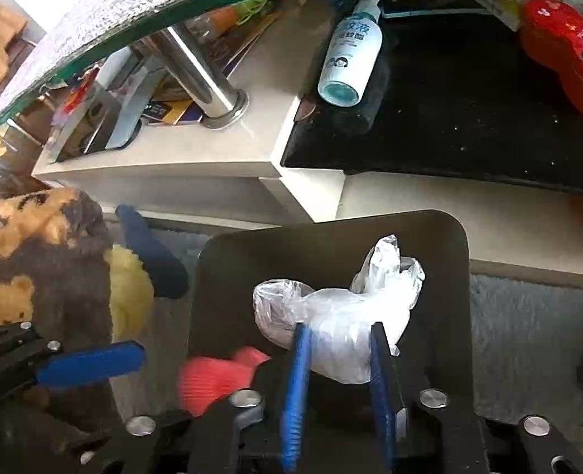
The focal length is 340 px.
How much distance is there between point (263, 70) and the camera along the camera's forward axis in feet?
1.091

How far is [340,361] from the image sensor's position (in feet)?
0.379

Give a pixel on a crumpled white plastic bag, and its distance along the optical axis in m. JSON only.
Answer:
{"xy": [341, 314], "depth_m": 0.117}

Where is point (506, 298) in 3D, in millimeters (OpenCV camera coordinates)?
(254, 73, 346)

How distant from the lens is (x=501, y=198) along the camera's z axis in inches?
13.66

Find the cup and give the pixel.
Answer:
(218, 375)

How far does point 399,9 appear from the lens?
0.281 metres

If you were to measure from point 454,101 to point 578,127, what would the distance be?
0.351 feet

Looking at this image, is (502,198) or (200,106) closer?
(200,106)

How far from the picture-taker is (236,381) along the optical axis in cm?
16.2

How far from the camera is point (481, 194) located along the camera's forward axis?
0.361 m

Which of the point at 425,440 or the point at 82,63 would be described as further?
the point at 82,63

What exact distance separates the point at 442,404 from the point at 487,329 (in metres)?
0.345

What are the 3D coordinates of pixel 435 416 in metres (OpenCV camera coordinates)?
(0.031, 0.040, 0.064)

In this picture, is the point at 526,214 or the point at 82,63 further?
the point at 526,214

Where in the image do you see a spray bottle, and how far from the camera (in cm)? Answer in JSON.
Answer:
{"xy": [352, 51], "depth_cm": 25.3}

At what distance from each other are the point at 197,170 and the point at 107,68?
0.390 metres

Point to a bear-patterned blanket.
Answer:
(29, 263)

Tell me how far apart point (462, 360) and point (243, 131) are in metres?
0.257

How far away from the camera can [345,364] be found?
4.52 inches

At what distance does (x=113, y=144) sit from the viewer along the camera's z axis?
374 millimetres
